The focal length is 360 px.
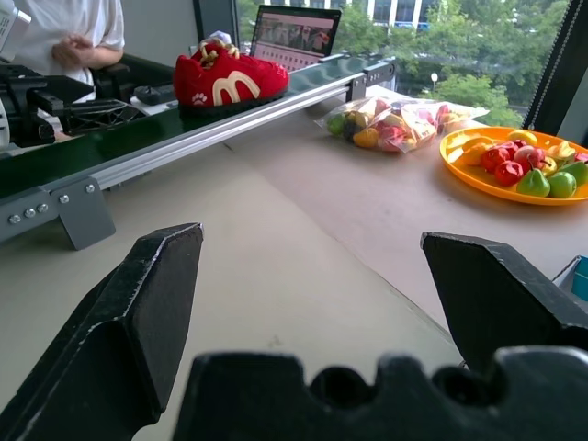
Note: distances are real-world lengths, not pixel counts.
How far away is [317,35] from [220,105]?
0.57 meters

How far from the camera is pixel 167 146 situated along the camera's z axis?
0.33m

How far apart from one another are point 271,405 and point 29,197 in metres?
0.29

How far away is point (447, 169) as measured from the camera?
1.409 feet

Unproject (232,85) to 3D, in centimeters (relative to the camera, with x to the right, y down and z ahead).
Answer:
(-6.1, -14.6, 38.9)

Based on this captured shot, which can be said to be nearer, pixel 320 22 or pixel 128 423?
pixel 128 423

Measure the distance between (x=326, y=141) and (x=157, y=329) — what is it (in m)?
0.45

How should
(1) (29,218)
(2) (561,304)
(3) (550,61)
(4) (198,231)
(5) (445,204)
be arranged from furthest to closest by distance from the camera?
(3) (550,61)
(5) (445,204)
(1) (29,218)
(4) (198,231)
(2) (561,304)

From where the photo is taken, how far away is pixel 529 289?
0.207 ft

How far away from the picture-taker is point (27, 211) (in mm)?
265

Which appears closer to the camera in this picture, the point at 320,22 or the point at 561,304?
the point at 561,304

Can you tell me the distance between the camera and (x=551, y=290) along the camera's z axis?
64 millimetres

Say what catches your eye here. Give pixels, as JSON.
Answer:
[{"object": "person", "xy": [69, 38]}]

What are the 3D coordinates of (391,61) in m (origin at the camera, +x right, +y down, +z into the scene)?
(0.149, -0.235, 0.528)

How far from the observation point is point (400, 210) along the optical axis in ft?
1.19

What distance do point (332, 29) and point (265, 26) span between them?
402mm

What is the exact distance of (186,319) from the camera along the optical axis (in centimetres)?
8.5

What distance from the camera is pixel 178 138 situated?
1.110ft
